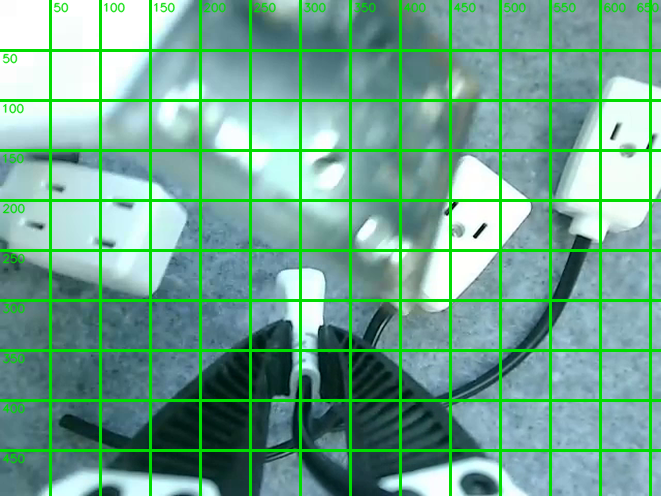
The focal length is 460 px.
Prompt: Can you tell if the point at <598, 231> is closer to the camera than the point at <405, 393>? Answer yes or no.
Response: no

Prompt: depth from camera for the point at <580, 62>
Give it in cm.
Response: 19.7 cm

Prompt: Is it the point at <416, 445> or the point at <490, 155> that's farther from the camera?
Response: the point at <490, 155>

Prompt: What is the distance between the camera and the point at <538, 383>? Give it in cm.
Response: 16.5 cm

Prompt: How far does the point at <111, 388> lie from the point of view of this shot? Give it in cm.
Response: 15.6 cm

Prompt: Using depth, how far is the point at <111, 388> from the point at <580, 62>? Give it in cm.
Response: 22.1 cm

